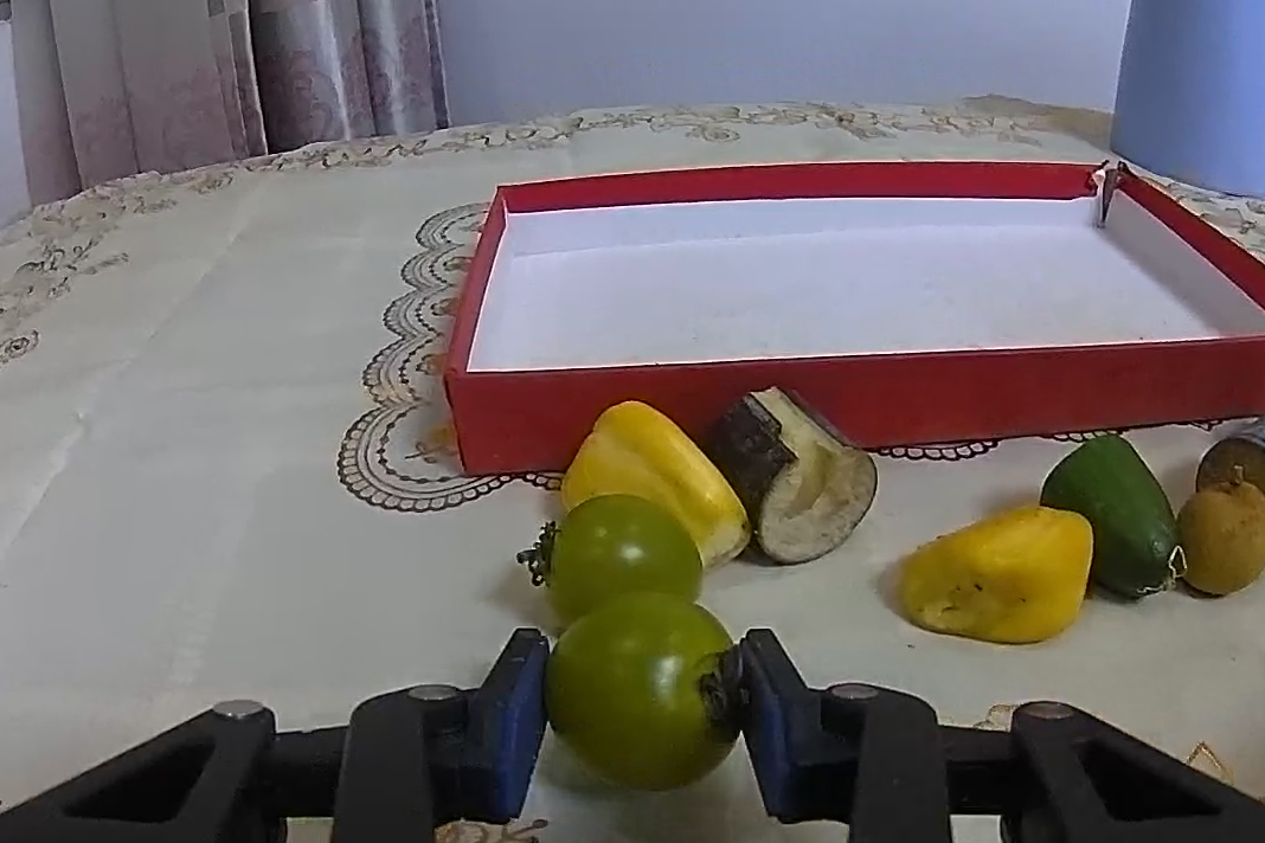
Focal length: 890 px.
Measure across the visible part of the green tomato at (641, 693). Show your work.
Actual size ≈ 3.2 cm
Opposite edges: (641, 592), (641, 789)
Size in pixels = 789 - 592 = 197 px
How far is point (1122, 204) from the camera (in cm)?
39.8
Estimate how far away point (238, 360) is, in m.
0.333
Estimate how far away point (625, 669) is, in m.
0.132
